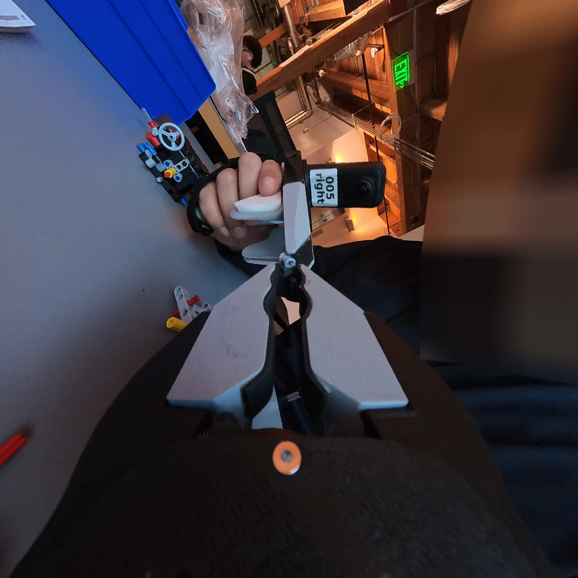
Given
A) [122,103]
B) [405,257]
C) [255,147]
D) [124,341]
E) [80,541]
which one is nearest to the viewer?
[80,541]

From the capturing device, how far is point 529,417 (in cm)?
24.5

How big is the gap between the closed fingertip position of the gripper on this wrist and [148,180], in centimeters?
19.7

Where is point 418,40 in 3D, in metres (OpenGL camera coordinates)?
(1.676, 3.224, -3.143)

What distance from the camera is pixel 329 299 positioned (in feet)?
0.335

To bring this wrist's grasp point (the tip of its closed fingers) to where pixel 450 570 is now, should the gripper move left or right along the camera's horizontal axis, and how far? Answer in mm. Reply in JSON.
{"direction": "right", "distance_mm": 25}

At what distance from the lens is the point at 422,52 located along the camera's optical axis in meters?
3.260

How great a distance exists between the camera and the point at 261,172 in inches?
7.86

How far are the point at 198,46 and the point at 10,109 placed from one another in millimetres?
622

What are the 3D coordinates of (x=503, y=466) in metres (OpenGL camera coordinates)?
(0.208, -0.171, -0.235)

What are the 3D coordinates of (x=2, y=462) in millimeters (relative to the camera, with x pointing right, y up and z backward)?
(-87, -53, -73)

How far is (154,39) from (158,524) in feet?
1.334

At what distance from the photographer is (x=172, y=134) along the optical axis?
238 mm

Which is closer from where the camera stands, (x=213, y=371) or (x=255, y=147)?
(x=213, y=371)

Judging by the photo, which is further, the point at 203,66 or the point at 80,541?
the point at 203,66

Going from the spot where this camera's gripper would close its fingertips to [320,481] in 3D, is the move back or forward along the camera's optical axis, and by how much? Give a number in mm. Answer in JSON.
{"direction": "back", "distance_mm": 106}

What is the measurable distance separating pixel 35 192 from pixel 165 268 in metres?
0.088

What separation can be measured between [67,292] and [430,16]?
4.838 meters

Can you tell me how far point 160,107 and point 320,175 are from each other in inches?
9.65

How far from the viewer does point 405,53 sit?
3.150m

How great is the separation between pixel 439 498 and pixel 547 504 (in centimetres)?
30.0

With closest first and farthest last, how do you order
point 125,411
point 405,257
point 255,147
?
point 125,411
point 405,257
point 255,147

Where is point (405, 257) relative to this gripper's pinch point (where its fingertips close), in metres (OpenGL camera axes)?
(0.189, 0.036, -0.238)

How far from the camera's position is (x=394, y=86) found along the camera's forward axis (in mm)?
3429

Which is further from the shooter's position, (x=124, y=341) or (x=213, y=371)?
(x=124, y=341)

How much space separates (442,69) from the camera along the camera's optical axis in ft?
10.900

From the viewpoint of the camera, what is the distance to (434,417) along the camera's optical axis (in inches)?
2.39
